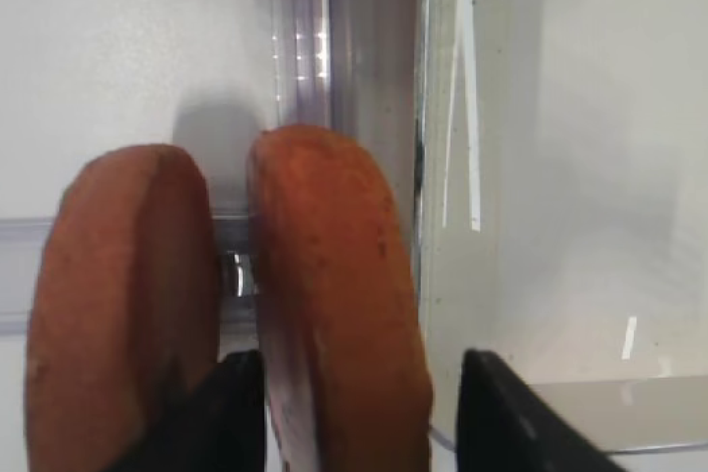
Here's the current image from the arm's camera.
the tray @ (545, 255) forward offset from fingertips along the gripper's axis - 3.1 inches
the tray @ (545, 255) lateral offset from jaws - right 2.2 inches
